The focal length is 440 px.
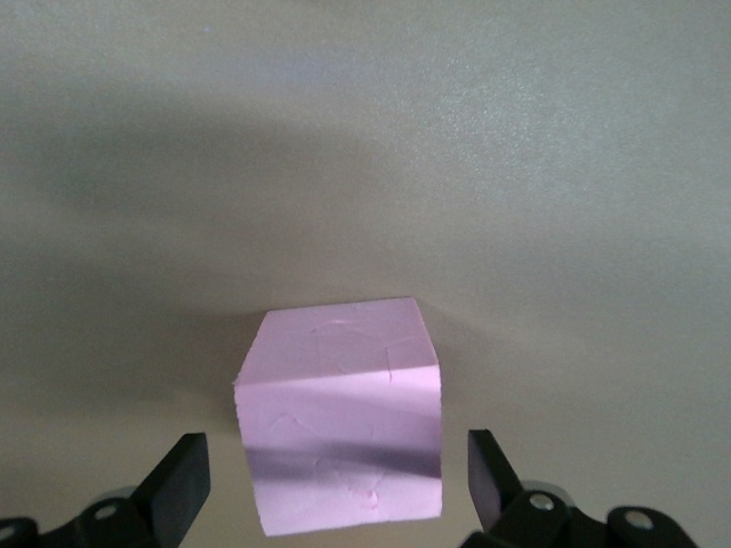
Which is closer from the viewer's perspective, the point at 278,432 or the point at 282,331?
the point at 278,432

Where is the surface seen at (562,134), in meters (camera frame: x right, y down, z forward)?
(0.077, -0.056, 0.174)

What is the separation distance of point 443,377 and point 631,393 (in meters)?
0.094

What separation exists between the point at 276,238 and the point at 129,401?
0.101 meters

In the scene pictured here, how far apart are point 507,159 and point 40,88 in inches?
6.92

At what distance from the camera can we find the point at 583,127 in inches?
6.85

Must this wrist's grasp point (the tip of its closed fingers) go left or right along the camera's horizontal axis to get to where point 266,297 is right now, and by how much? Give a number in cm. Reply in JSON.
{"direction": "left", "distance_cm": 3.2}

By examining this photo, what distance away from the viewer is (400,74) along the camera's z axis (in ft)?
0.539

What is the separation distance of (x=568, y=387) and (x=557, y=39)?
0.495 ft

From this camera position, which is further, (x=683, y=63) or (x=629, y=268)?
(x=629, y=268)

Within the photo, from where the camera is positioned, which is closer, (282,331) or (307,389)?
(307,389)

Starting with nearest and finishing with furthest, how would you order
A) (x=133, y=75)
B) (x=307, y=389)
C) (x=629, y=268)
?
(x=307, y=389) < (x=133, y=75) < (x=629, y=268)

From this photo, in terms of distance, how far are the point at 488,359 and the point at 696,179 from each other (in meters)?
0.115

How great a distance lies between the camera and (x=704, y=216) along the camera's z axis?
188mm

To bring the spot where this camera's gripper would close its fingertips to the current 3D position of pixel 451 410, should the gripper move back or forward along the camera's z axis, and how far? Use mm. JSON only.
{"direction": "forward", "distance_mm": 45}

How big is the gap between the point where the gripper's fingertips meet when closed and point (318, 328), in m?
0.041

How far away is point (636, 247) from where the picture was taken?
0.625 ft

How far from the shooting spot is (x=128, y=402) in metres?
0.197

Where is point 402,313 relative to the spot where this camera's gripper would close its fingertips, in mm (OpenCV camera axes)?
(24, -45, 11)

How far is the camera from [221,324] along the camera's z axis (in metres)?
0.189

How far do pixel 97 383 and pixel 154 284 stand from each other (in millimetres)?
55

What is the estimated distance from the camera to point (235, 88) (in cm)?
16.2

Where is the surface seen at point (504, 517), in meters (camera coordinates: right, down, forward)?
(0.030, 0.054, 0.098)

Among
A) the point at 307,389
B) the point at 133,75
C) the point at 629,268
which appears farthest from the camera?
the point at 629,268

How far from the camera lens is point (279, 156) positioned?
0.170 m

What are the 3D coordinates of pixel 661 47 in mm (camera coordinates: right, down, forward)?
(112, -87, 167)

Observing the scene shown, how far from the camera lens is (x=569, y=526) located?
9.8cm
